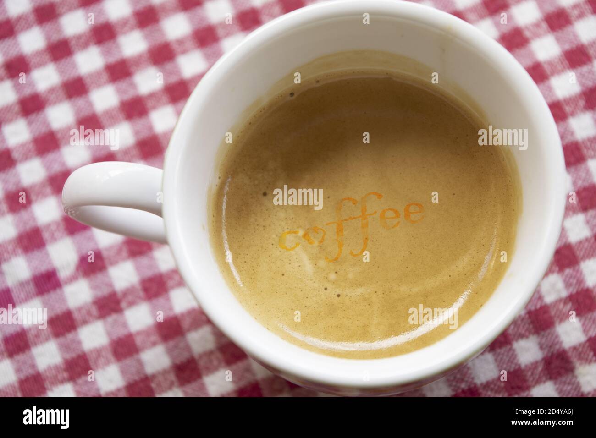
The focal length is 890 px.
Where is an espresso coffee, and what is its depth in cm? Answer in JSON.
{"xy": [361, 214], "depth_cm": 18.7}
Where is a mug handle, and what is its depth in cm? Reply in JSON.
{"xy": [117, 198], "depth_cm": 16.8}
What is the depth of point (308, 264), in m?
0.188
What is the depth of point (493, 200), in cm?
18.8
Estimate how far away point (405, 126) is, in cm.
19.3
